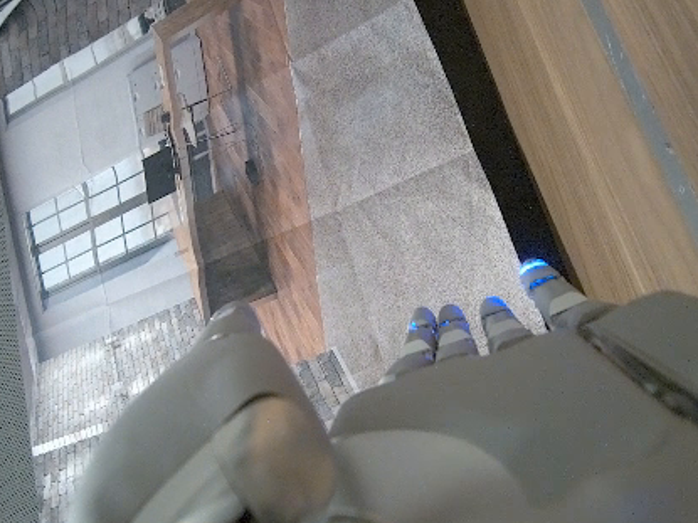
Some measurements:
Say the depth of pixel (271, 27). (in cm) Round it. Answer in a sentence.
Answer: Along the camera's viewing axis, pixel (271, 27) is 59 cm out.
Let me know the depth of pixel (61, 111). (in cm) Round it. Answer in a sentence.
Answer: Pixel (61, 111) lies at roughly 69 cm from the camera.
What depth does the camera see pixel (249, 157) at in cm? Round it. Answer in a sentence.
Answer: From the viewpoint of this photo, pixel (249, 157) is 57 cm away.
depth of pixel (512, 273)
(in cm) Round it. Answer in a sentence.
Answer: Looking through the camera, pixel (512, 273) is about 44 cm away.
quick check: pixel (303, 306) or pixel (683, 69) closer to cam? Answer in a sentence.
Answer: Of pixel (303, 306) and pixel (683, 69), the camera is closer to pixel (683, 69).
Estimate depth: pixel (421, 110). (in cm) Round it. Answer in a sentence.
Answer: Seen from the camera, pixel (421, 110) lies at a depth of 50 cm.
